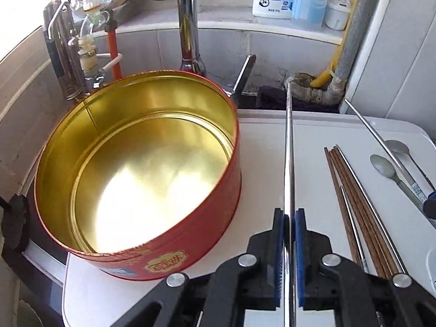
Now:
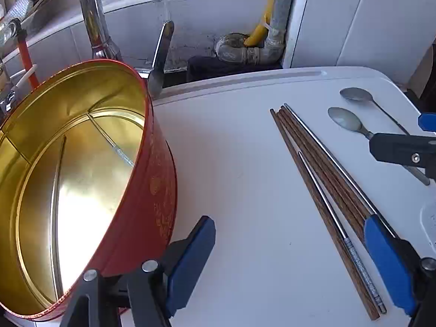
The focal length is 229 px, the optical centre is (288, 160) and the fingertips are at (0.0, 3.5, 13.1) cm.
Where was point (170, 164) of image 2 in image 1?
[239, 175]
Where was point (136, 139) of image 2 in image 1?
[208, 146]
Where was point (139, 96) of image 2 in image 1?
[222, 113]
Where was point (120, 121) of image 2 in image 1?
[198, 127]
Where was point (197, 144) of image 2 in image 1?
[262, 164]
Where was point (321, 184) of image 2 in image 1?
[353, 215]
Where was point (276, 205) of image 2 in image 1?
[315, 224]
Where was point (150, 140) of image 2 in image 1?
[237, 154]
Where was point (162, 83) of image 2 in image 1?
[237, 105]
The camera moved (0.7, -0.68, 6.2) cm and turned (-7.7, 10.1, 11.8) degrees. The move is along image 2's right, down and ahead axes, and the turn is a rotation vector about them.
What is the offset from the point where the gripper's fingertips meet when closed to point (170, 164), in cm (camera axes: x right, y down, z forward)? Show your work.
Match in image 1: (239, 175)
Lens distortion: too large to triangulate
Depth ~ 19.2 cm
Right of the camera ~ -11.0 cm
Down from the camera ~ 0.4 cm
From the fingertips = (right, down, depth) - fingertips = (-11.0, 0.4, 19.2) - (0.0, 3.5, 13.1) = (-11.0, -3.1, 6.1) cm
Between the fingers? no
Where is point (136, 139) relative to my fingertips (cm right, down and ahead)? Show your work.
Match in image 1: (208, 146)
Lens distortion: too large to triangulate
Depth ~ 21.6 cm
Right of the camera ~ -17.3 cm
Down from the camera ~ -2.3 cm
From the fingertips = (right, down, depth) - fingertips = (-17.3, -2.3, 21.6) - (0.0, 3.5, 13.1) = (-17.3, -5.8, 8.5) cm
Between the fingers? no
